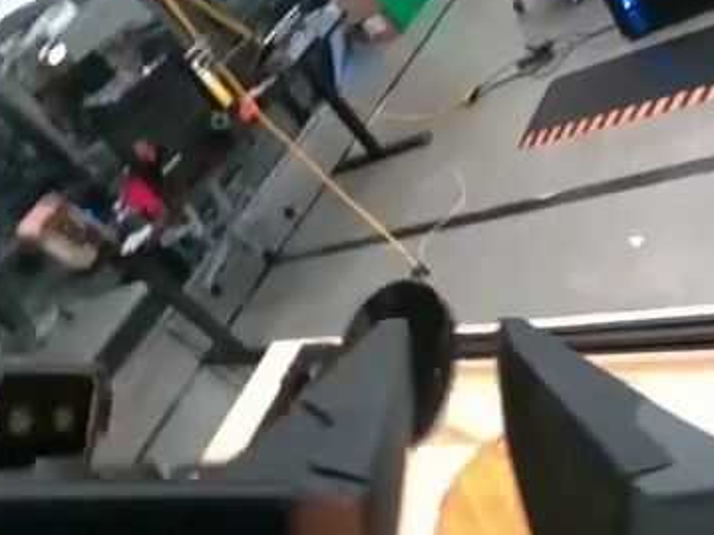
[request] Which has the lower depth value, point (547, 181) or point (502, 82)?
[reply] Point (547, 181)
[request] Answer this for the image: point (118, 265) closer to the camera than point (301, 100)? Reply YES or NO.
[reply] YES
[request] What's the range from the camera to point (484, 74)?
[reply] Approximately 3.40 m
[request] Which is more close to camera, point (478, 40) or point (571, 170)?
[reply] Point (571, 170)
